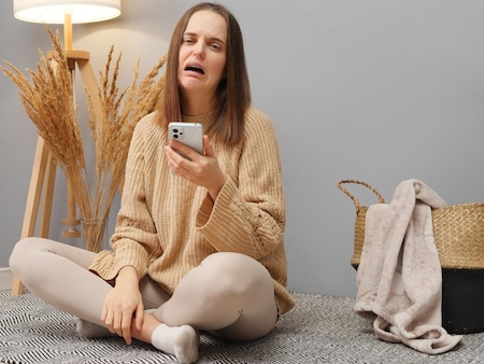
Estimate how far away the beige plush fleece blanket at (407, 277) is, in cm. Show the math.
Opposite edges: (406, 179), (428, 354)
Real size: about 36.6 cm
Apparent size = sqrt((428 - 406)^2 + (354 - 179)^2) = 176 px
Focal length: about 830 px
Distance = focal length * real size / apparent size = 830 * 36.6 / 176 = 172.6 cm
